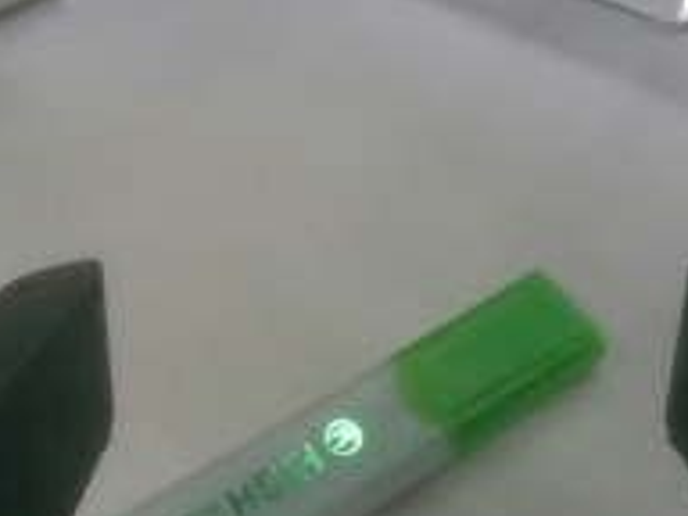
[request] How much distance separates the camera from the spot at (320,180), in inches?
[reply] 8.1
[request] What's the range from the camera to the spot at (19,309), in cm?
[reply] 8.1
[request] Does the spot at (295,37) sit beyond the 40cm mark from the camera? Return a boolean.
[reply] false
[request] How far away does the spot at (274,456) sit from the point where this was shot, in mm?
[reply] 150
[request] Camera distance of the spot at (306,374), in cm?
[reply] 17.6
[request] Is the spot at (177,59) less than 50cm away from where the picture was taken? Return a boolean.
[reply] true
